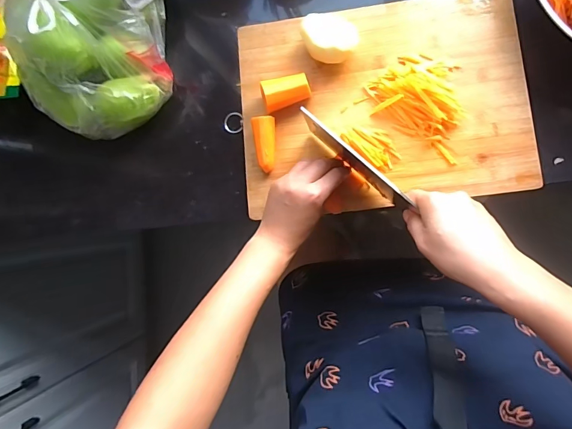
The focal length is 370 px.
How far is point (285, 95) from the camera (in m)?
0.46
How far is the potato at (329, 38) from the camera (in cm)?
48.2
